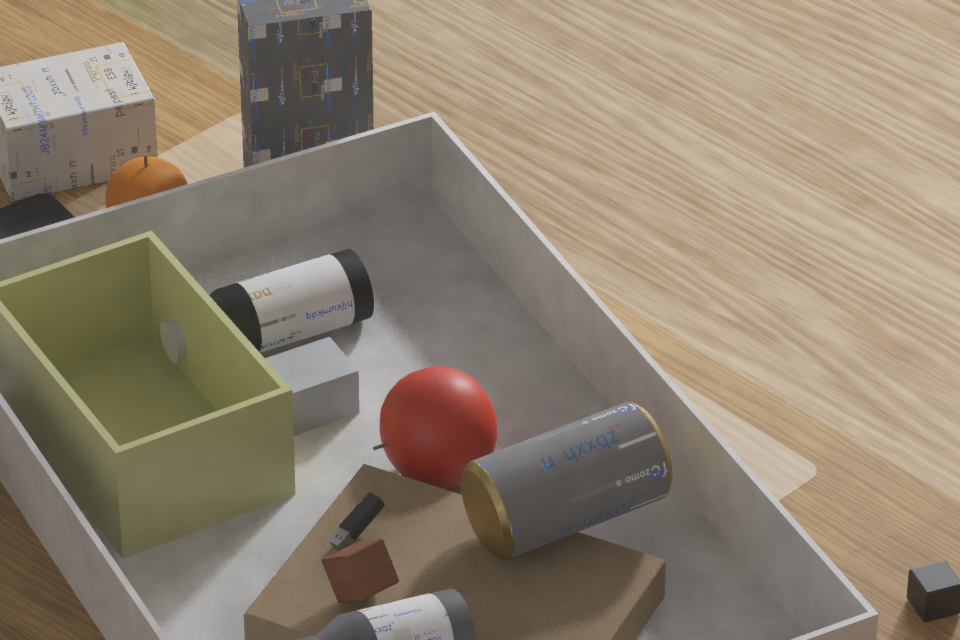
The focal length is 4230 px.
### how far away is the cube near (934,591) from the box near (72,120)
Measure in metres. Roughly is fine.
0.7 m

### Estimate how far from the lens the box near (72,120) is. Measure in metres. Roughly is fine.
3.0 m

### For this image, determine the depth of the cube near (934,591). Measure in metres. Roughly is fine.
2.7 m

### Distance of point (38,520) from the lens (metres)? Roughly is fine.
2.7 m

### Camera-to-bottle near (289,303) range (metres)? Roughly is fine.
2.9 m

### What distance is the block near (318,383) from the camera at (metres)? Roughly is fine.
2.8 m

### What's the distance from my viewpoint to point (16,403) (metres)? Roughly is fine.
2.8 m

